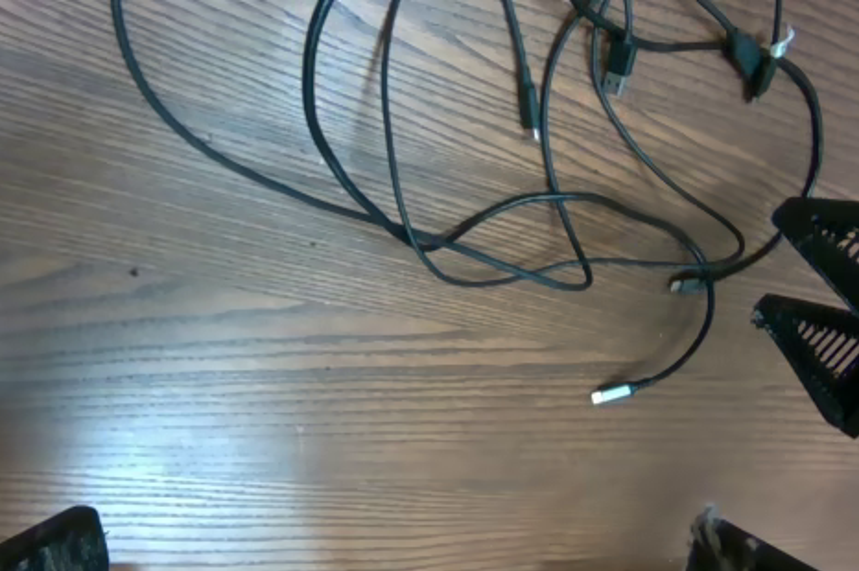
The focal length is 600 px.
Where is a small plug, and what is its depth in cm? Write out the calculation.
Position in the image: (620, 61)
Edge pixels: (612, 93), (625, 42)
Size in pixels = sqrt((625 - 612)**2 + (93 - 42)**2) = 53 px
Physical size ~ 2.9 cm
Depth = focal length * physical size / size in pixels = 600 * 2.9 / 53 = 32.8 cm
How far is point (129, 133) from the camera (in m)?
0.288
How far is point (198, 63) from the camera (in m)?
0.288
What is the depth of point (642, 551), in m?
0.532
